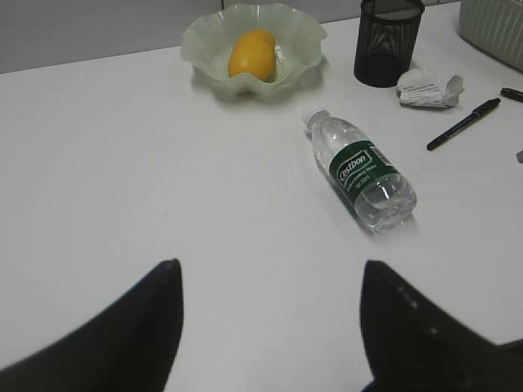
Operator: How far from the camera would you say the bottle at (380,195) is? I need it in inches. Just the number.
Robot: 15.5
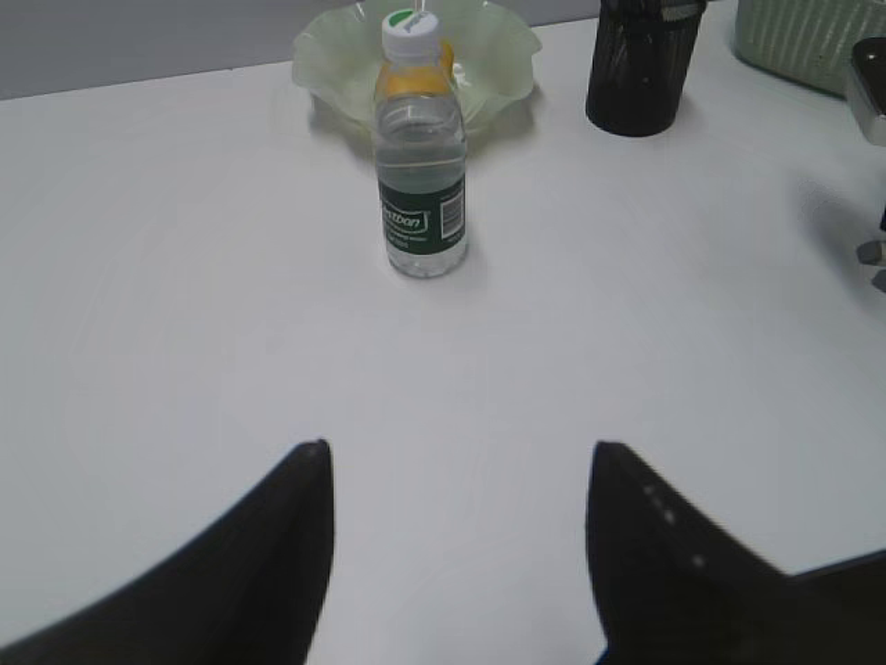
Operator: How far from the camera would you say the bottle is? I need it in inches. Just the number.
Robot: 15.5
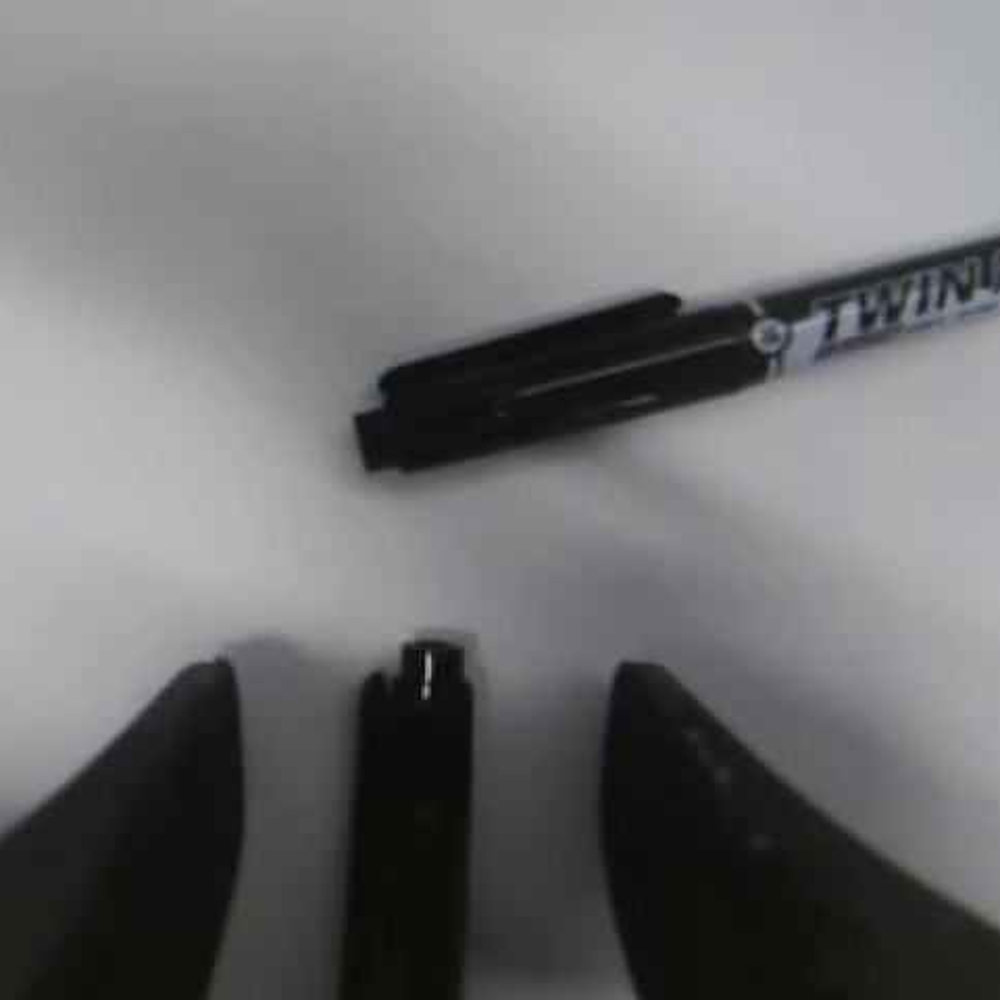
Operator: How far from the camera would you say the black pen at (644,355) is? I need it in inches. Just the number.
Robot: 4.9
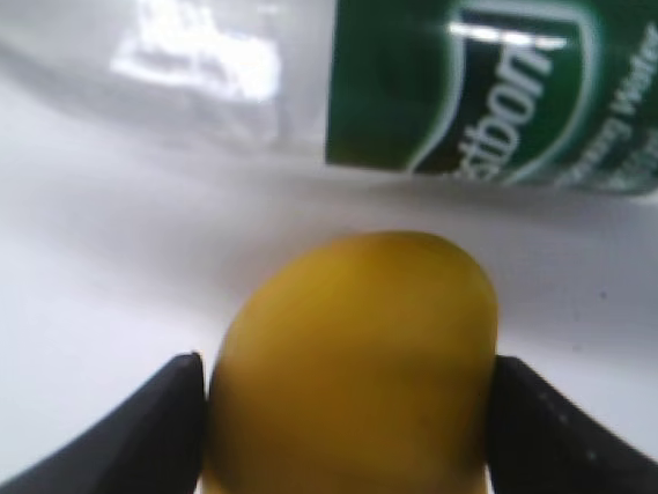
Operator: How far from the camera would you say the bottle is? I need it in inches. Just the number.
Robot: 3.1
